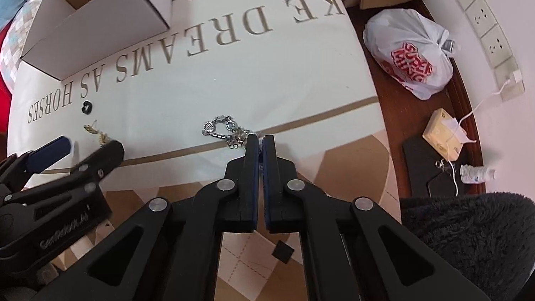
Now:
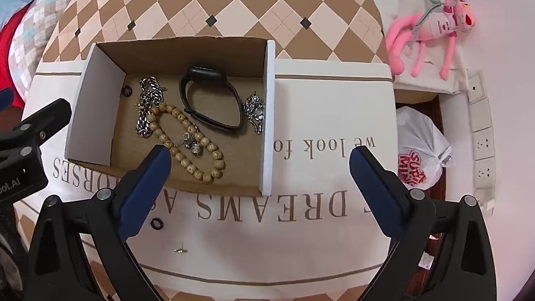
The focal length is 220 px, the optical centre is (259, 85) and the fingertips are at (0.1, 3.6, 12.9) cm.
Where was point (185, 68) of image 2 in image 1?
out of view
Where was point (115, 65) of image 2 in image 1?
[66, 3]
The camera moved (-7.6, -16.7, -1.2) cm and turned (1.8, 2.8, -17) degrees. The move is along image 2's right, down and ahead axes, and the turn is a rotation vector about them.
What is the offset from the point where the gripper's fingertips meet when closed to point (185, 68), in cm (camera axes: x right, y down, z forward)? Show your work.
Same point in image 1: out of view, so can't triangulate
Depth ≈ 21.9 cm
Right of the camera ≈ -7.7 cm
Down from the camera ≈ -1.8 cm
Offset = (right, down, depth) - fingertips = (-7.7, -1.8, 21.9) - (0.1, 3.6, 12.9) = (-7.8, -5.4, 9.0) cm
Would closing now pinch that exact spot? no
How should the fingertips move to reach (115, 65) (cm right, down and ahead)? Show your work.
Same point in image 1: (66, 3)
Lens distortion: too large to triangulate
Depth ≈ 21.0 cm
Right of the camera ≈ -16.4 cm
Down from the camera ≈ -2.3 cm
Offset = (right, down, depth) - fingertips = (-16.4, -2.3, 21.0) - (0.1, 3.6, 12.9) = (-16.5, -5.9, 8.1) cm
Would closing now pinch that exact spot? no
